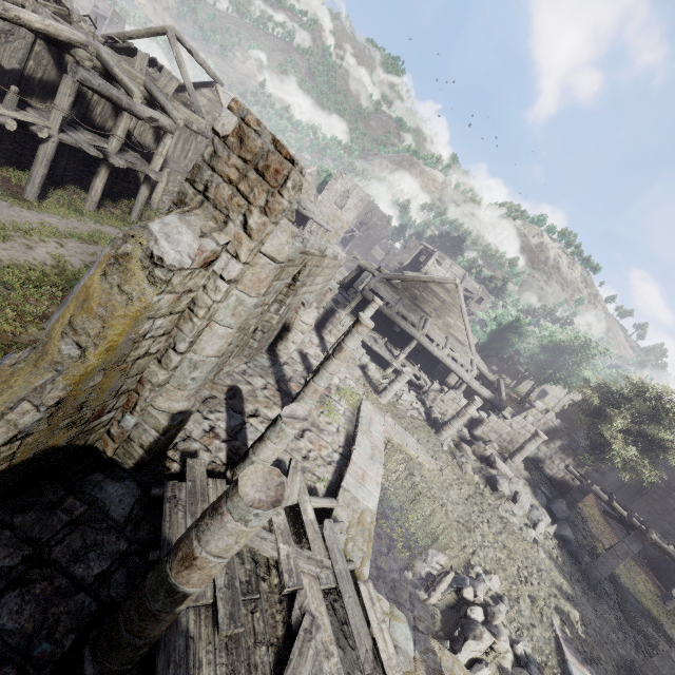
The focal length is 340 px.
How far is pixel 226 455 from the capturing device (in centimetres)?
782

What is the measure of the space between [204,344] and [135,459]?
8.52ft

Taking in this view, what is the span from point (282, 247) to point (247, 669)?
19.2ft

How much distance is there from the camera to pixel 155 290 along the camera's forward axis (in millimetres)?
4023

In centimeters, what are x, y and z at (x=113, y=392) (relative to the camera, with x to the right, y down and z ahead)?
(-330, 82, 497)

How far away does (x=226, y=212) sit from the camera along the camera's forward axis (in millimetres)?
4578

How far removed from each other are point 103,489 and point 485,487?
14.7m

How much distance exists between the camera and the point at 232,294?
516 cm

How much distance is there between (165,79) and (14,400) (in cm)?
1930

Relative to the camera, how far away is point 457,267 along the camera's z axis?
42.8 meters

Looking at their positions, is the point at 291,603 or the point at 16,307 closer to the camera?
the point at 291,603

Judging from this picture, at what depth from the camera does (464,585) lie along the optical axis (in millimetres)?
9516

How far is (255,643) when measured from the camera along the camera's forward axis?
191 inches

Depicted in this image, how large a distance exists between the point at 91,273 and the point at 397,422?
14.4 metres

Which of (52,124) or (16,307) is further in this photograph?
(52,124)

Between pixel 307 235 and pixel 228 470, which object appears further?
pixel 307 235

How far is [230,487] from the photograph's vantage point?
3.20 m

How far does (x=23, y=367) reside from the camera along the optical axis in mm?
3791

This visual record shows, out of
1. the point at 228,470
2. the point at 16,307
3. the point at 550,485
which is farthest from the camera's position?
the point at 550,485

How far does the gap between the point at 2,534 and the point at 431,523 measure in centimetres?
1108

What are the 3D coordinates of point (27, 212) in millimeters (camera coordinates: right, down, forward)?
(-10397, -4198, 11336)

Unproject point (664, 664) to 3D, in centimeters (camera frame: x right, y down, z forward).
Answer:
(995, 995, 1026)

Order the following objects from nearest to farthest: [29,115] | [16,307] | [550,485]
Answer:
[16,307] → [29,115] → [550,485]
